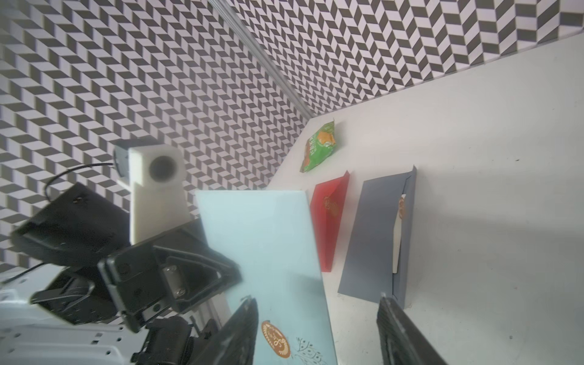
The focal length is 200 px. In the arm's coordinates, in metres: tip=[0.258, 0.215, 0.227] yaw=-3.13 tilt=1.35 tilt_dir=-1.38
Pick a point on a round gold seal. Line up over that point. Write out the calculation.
Round gold seal: at (276, 340)
Spot straight below the gripper: (330, 318)
Gap right in the image ≈ -0.063 m
Gap up in the image ≈ 0.004 m
Image right, in the arm's axes = (cos(yaw), sin(yaw)) = (cos(-3.13), sin(-3.13)) = (-1.000, -0.012)
Image up, in the arm's axes = (-sin(yaw), cos(yaw)) = (0.012, -1.000)
Move = gap right * image right + gap up * image up = -0.063 * (-1.000, -0.012) + 0.004 * (0.012, -1.000) = (0.063, -0.003) m
New position = tip + move = (0.258, 0.215) + (0.063, -0.003) = (0.321, 0.212) m
Length of the move = sqrt(0.063^2 + (-0.003)^2) = 0.063 m
Lined up before the move (within 0.02 m)? 0.063 >= 0.02, so no
